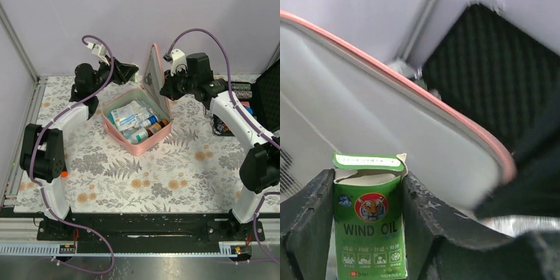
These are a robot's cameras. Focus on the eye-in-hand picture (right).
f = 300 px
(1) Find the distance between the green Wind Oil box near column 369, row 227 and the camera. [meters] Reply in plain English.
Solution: From the lens, the green Wind Oil box near column 369, row 227 is about 0.132 m away.
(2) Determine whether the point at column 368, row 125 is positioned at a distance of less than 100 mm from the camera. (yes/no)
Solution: No
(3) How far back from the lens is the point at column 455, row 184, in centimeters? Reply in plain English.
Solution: In camera coordinates, the point at column 455, row 184 has a depth of 23.5 cm.
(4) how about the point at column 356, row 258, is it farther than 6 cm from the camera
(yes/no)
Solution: Yes
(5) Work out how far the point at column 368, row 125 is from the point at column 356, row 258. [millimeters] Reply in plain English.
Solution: The point at column 368, row 125 and the point at column 356, row 258 are 125 mm apart.
